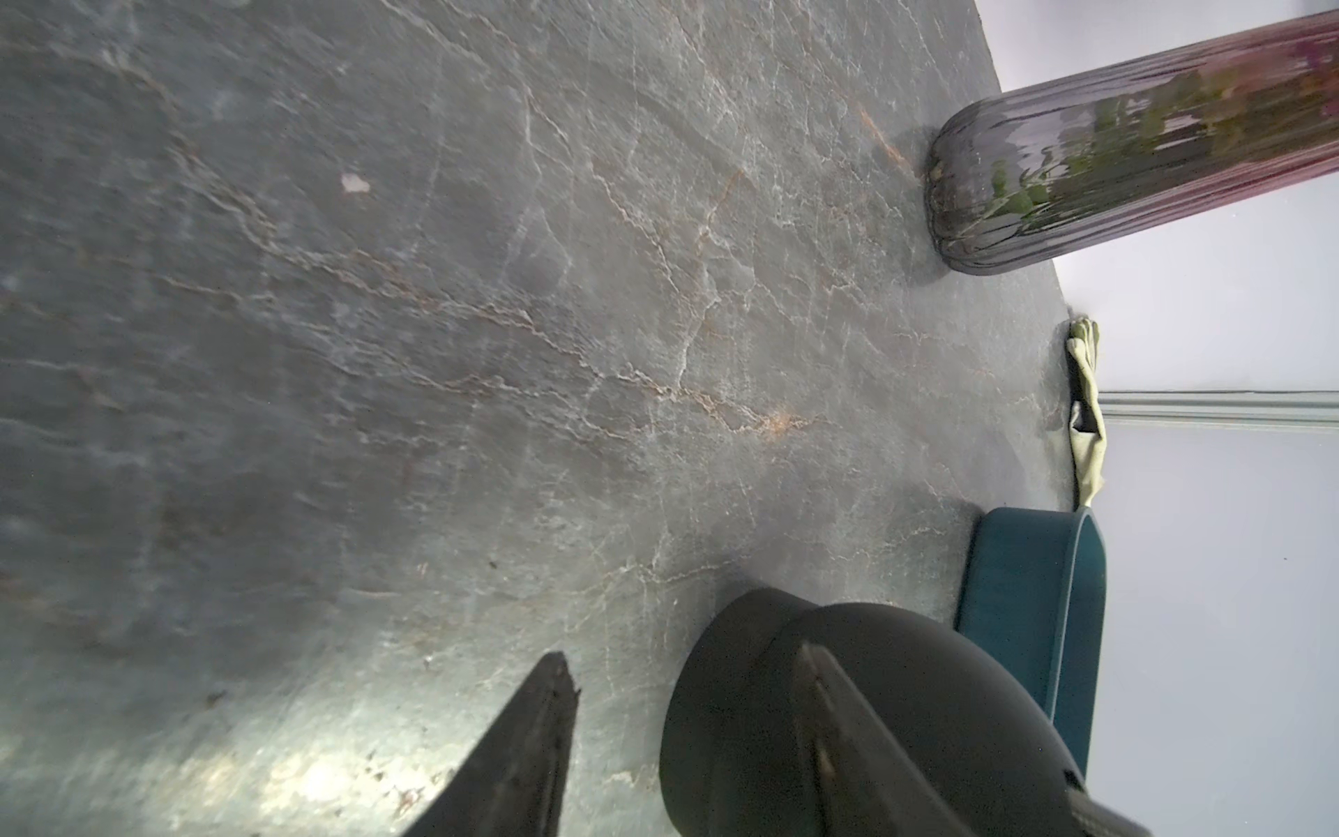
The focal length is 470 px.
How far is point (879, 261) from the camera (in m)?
0.268
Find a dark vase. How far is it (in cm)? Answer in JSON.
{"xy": [1076, 161], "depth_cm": 25.8}
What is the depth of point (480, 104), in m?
0.127
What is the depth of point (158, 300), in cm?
9.1
